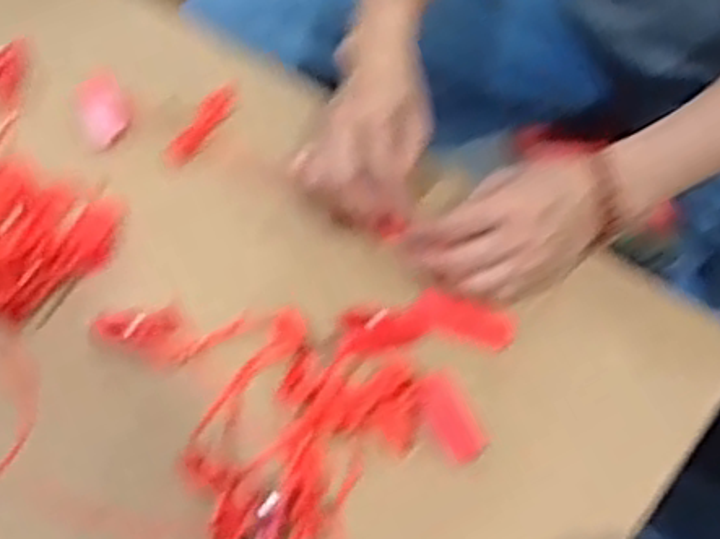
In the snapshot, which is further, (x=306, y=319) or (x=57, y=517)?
(x=306, y=319)

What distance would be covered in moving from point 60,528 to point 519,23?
20.83 inches

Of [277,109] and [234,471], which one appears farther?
[277,109]

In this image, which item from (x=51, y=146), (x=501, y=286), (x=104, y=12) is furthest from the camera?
(x=104, y=12)

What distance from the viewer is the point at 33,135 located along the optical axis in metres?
0.707

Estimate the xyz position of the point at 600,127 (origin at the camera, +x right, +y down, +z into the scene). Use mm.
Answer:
(203, -120, 866)

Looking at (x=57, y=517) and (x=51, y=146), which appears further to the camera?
(x=51, y=146)

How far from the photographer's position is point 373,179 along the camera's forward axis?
627 mm

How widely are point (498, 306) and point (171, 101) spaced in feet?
0.921

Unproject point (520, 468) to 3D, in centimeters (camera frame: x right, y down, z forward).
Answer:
(8.8, 10.9, 56.4)

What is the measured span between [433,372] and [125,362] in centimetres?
17.7

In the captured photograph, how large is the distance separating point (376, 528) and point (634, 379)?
6.97 inches

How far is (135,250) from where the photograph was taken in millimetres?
654

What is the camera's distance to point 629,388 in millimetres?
594

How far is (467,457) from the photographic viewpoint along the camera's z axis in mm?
566

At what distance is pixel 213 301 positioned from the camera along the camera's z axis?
637mm

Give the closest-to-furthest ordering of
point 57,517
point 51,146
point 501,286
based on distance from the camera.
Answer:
1. point 57,517
2. point 501,286
3. point 51,146

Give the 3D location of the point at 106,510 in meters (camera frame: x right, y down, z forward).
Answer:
(-0.134, 0.128, 0.549)

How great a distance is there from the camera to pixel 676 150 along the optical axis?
0.683 metres

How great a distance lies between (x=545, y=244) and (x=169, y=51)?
320 mm

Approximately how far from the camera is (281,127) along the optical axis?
0.713m

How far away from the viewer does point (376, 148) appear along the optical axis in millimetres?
627
